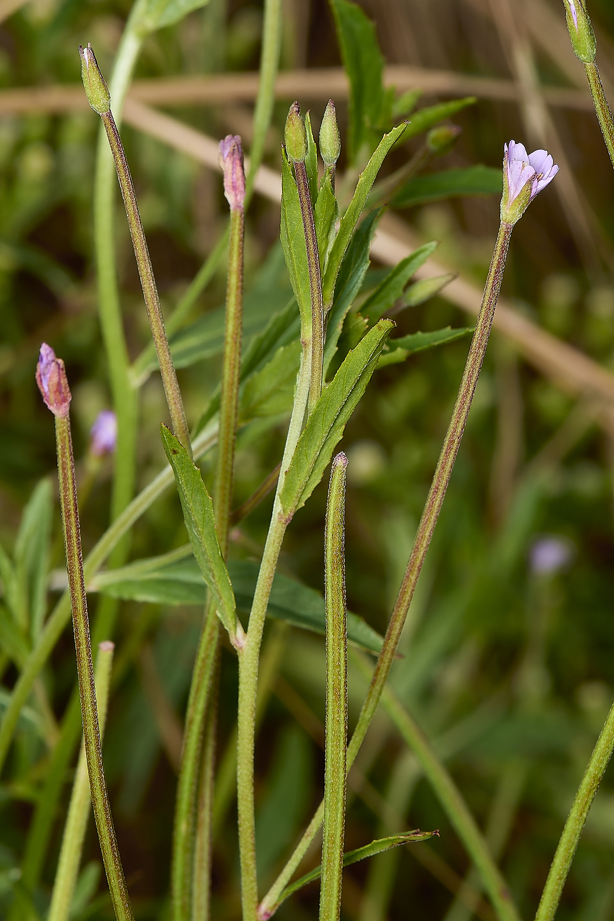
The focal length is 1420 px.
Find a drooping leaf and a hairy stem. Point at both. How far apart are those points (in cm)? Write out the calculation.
Drooping leaf: at (193, 588), depth: about 18.5 cm
Hairy stem: at (147, 284), depth: about 15.8 cm
Difference in the image plane: about 3.7 cm
Depth difference = 18.5 - 15.8 = 2.7 cm
Straight-line distance = sqrt(difference in the image plane^2 + depth difference^2) = sqrt(3.7^2 + 2.7^2) = 4.6 cm
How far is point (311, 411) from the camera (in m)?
0.154
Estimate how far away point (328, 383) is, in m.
0.155
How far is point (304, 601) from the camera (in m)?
0.185
